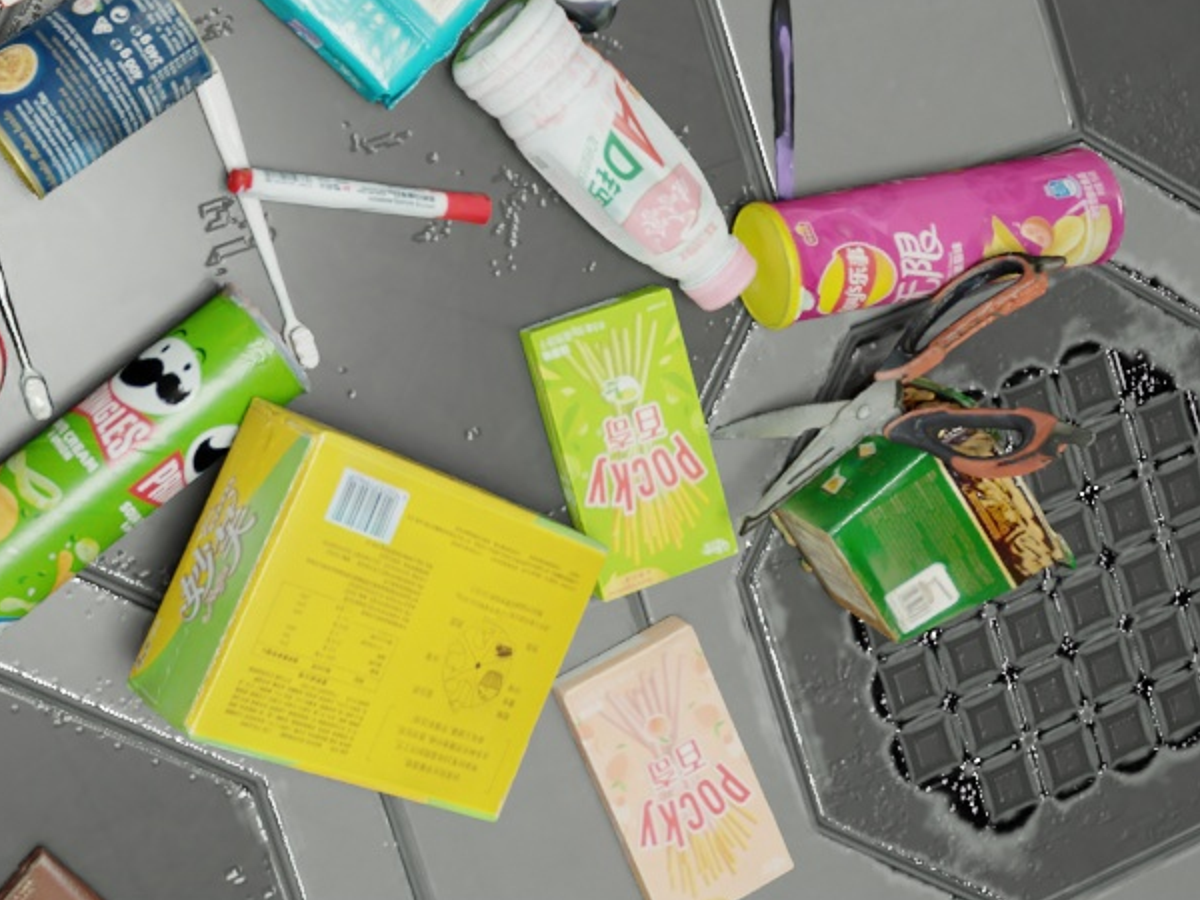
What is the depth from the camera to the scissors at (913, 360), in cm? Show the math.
Edges: (759, 501), (1076, 438)
Actual size across the line of sight ≈ 17.1 cm
Apparent size = √((1076 − 759)² + (501 − 438)²) = 323 px
Focal length ≈ 1840 px
Distance from the camera = focal length × actual size / apparent size = 1840 × 17.1 / 323 = 97.4 cm
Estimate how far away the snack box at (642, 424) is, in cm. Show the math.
Edges: (589, 307), (664, 581)
Actual size across the line of sight ≈ 15.7 cm
Apparent size = √((664 − 589)² + (581 − 307)²) = 284 px
Distance from the camera = focal length × actual size / apparent size = 1840 × 15.7 / 284 = 101.7 cm
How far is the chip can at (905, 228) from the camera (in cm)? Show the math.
Edges: (756, 267), (1122, 203)
Actual size across the line of sight ≈ 20.9 cm
Apparent size = √((1122 − 756)² + (267 − 203)²) = 372 px
Distance from the camera = focal length × actual size / apparent size = 1840 × 20.9 / 372 = 103.4 cm
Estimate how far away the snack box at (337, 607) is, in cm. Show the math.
Edges: (185, 544), (546, 698)
Actual size across the line of sight ≈ 19.8 cm
Apparent size = √((546 − 185)² + (698 − 544)²) = 392 px
Distance from the camera = focal length × actual size / apparent size = 1840 × 19.8 / 392 = 92.9 cm
